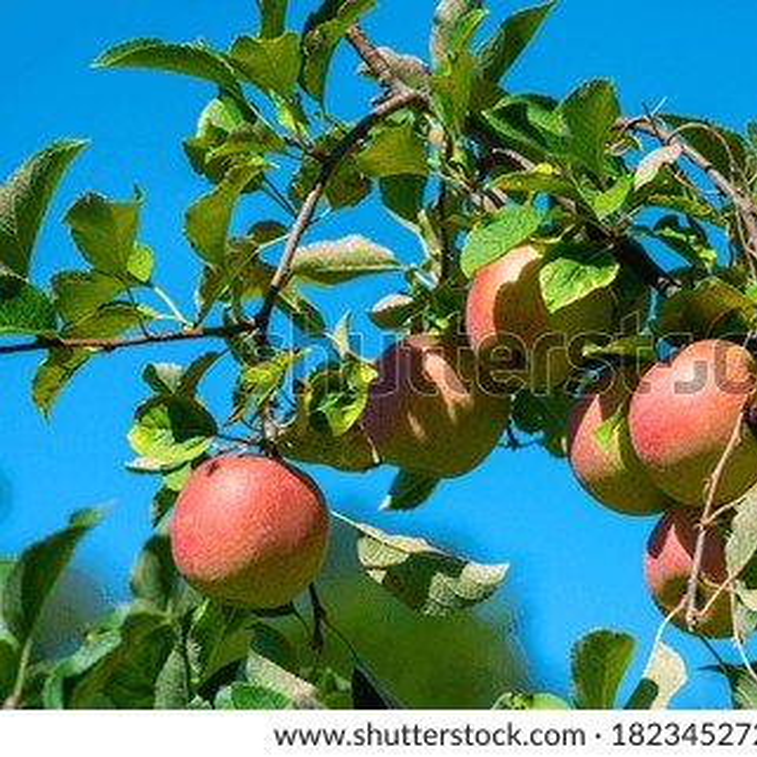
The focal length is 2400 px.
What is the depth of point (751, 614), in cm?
103.5
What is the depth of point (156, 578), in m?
1.05
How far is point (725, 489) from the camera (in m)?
1.08
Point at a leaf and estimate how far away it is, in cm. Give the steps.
Pixel: (425, 571)
Edges: (359, 550), (489, 595)
Size in the image = √((489 - 359)² + (595 - 550)²) = 138 px
Real size ≈ 6.6 cm
Distance = focal length × real size / size in the image = 2400 × 6.6 / 138 = 114.8 cm
